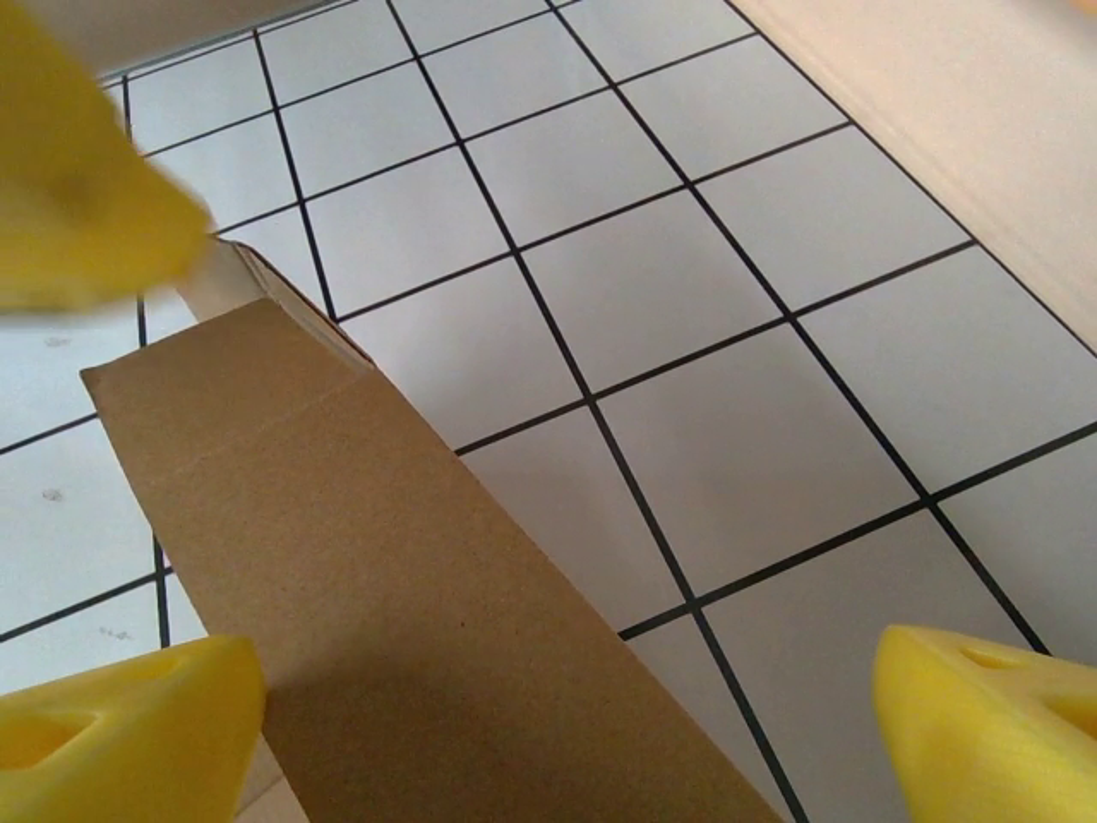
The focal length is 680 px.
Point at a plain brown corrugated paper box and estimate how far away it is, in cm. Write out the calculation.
Location: (448, 684)
Endpoints: (268, 739), (511, 522)
Size in the image = √((511 − 268)² + (739 − 522)²) = 326 px
Actual size ≈ 4.8 cm
Depth = focal length × actual size ÷ size in the image = 680 × 4.8 ÷ 326 = 10.0 cm
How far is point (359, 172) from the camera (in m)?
0.402
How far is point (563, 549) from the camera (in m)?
0.270
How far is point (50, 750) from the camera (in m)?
0.071
